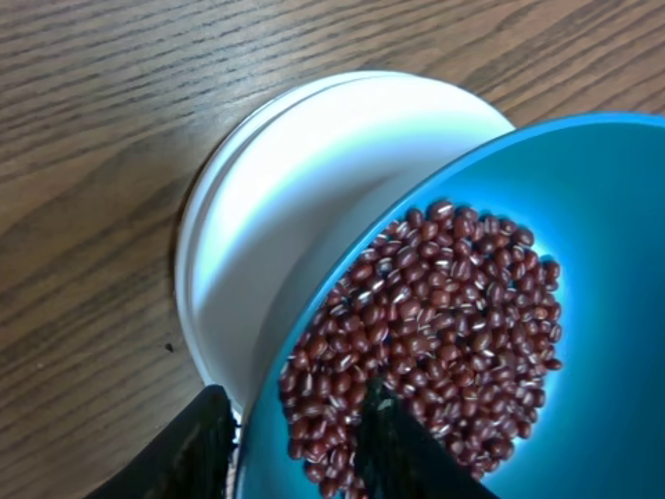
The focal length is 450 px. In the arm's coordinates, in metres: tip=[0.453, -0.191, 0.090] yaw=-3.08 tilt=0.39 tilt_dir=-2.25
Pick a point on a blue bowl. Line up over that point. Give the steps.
Blue bowl: at (621, 185)
Where the gripper would land: (259, 331)
Offset right in the image ≈ 0.094 m
Offset up in the image ≈ 0.047 m
Image right, in the arm's axes = (cos(yaw), sin(yaw)) = (cos(-3.08), sin(-3.08)) = (-0.998, -0.062)
Image up, in the arm's axes = (-sin(yaw), cos(yaw)) = (0.062, -0.998)
Move = offset right · image right + offset up · image up = 0.094 · (-0.998, -0.062) + 0.047 · (0.062, -0.998) = (-0.091, -0.053) m
Goal = tip + move = (0.453, -0.191) + (-0.091, -0.053) = (0.362, -0.244) m
Distance to move = √((-0.091)² + (-0.053)²) = 0.105 m
Lined up already (within 0.02 m)? 0.105 ≥ 0.02, so no
